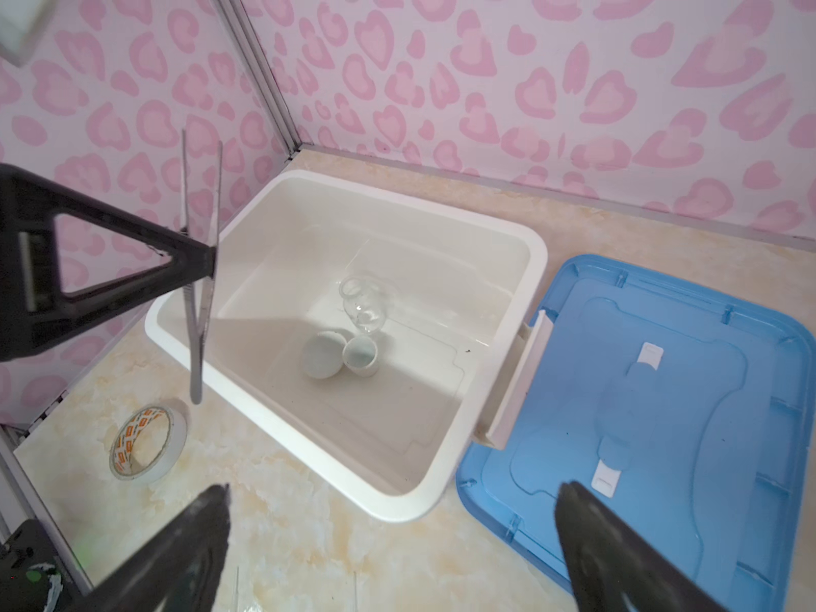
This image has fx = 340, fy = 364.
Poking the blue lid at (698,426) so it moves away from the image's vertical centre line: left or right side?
Left.
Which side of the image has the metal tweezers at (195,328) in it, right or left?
Left.
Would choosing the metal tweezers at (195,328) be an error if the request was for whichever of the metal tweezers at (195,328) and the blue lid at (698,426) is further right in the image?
Yes.
